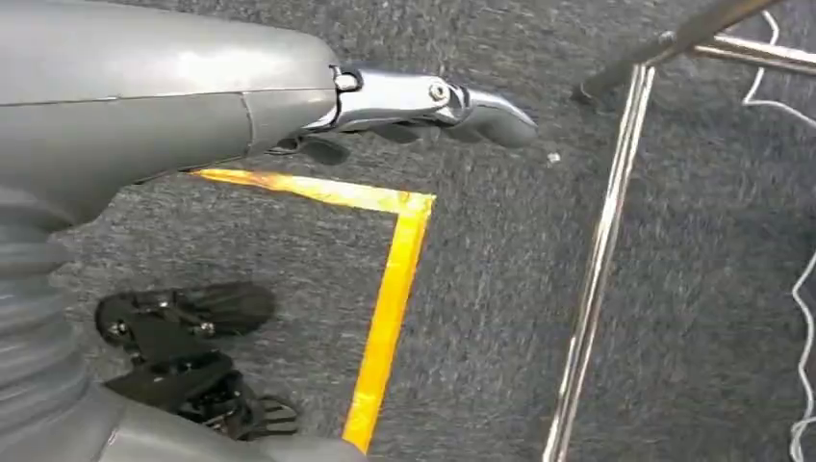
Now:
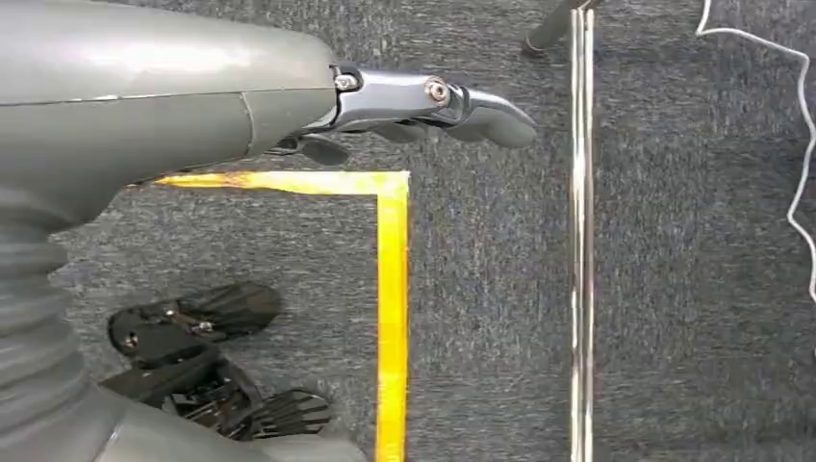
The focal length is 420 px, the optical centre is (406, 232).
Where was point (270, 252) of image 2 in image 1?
[278, 256]
